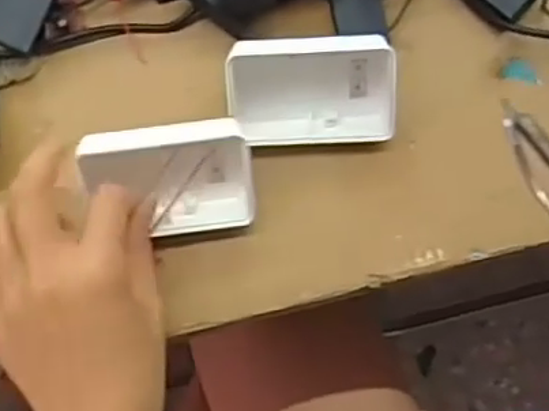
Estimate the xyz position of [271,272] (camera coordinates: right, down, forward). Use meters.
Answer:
(-0.002, 0.036, 0.445)

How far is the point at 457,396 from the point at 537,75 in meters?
0.736

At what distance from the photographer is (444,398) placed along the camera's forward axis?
1132 millimetres

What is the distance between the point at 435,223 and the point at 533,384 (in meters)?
0.756

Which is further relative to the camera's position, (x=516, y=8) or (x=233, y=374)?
(x=233, y=374)

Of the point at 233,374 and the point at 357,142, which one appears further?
the point at 233,374

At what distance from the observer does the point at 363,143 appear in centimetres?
46.2

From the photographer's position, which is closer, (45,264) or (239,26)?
(45,264)

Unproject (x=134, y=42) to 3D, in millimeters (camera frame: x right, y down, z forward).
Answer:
(-86, -100, 490)

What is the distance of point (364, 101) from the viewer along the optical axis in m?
0.458

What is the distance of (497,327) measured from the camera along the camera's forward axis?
1171mm

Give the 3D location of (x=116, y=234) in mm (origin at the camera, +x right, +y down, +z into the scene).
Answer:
(-76, 14, 388)

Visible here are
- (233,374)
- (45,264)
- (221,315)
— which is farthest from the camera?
(233,374)

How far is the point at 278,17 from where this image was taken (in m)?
0.500

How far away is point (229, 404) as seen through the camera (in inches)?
23.27

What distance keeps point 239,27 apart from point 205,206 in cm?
12.3

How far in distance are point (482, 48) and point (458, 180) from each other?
0.084 meters

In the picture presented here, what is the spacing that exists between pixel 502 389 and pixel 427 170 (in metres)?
0.743

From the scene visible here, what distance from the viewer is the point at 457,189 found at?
45.1 cm

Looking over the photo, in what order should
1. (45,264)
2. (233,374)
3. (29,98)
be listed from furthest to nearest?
1. (233,374)
2. (29,98)
3. (45,264)

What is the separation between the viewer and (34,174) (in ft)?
1.240

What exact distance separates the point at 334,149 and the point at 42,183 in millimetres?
171

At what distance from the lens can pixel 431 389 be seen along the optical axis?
113.7 cm
